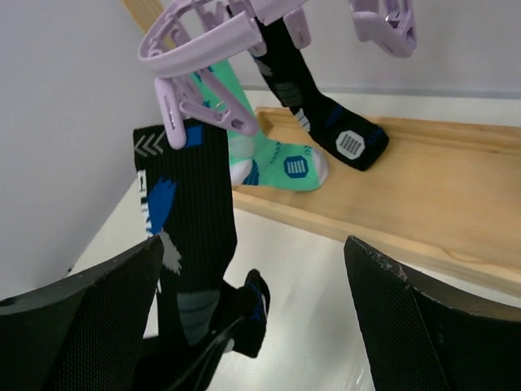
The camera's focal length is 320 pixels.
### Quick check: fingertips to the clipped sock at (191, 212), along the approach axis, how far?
approximately 7.0cm

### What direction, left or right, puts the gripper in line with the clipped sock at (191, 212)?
left

